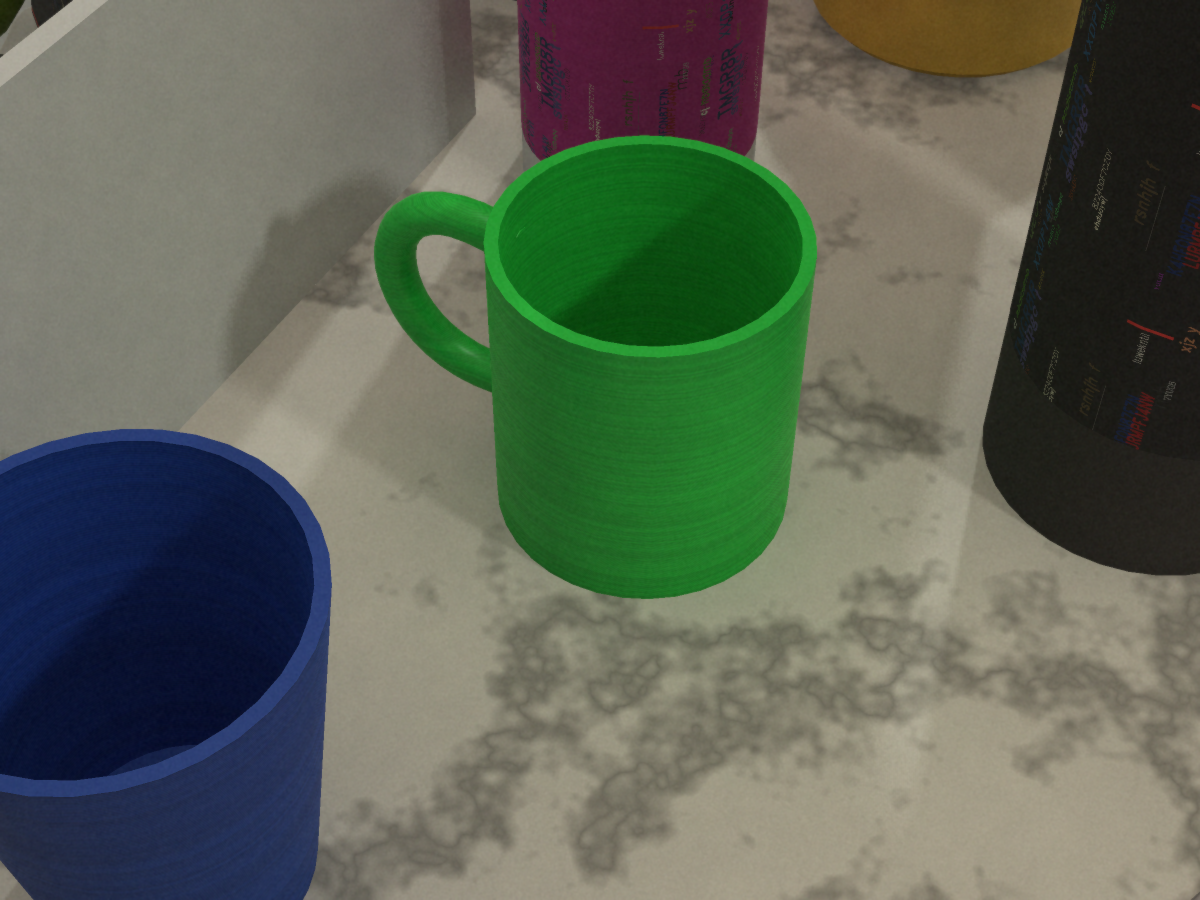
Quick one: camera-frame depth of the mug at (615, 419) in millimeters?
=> 379 millimetres
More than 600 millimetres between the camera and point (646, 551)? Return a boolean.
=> False
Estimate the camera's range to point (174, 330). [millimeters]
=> 439 millimetres
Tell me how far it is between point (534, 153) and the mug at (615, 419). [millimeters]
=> 150 millimetres
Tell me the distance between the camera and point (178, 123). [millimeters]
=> 411 millimetres
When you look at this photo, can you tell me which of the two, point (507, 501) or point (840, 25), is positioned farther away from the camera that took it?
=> Point (840, 25)
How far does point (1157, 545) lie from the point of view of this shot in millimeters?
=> 420 millimetres
